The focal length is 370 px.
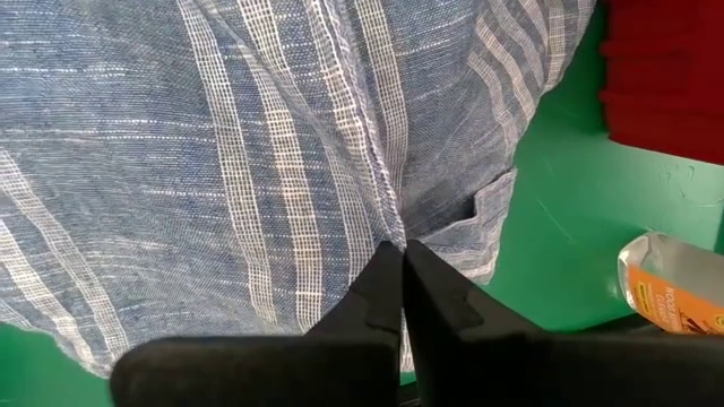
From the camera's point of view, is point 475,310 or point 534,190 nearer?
point 475,310

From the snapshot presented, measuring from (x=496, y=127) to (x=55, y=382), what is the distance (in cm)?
30.0

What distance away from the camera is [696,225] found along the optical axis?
0.342 meters

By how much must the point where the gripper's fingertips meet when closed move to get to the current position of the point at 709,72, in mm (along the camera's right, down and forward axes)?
(171, -87, 80)

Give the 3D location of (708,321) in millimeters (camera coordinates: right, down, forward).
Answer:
(253, 85, 264)

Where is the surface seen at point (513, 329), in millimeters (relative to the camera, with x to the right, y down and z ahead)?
(25, 21, 60)

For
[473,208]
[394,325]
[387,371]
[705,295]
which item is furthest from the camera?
[705,295]

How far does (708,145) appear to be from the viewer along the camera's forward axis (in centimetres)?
20.6

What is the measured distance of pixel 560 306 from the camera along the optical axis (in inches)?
12.92

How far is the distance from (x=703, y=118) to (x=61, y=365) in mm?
405

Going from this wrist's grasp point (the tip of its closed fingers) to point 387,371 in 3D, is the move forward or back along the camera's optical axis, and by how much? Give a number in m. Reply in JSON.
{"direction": "back", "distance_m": 0.074}

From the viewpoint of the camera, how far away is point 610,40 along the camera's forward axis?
24.7 cm

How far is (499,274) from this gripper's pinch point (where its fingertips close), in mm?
219

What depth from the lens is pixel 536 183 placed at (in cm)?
28.2

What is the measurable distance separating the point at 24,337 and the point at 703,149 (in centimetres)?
41.3

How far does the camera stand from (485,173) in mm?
180

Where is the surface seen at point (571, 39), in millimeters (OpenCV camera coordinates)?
(120, -94, 206)

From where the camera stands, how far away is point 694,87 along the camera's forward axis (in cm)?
19.8

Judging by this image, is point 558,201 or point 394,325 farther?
point 558,201

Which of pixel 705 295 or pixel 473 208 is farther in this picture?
pixel 705 295

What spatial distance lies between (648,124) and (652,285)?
0.143 m

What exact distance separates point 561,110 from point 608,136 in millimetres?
52

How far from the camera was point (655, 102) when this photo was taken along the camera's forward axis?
0.731ft

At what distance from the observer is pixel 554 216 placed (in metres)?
0.296

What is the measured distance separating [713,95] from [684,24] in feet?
0.135

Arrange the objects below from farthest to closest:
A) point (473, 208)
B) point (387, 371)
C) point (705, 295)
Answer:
point (705, 295)
point (473, 208)
point (387, 371)

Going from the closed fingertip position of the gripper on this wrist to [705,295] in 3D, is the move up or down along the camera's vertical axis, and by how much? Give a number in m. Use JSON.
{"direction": "down", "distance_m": 0.047}
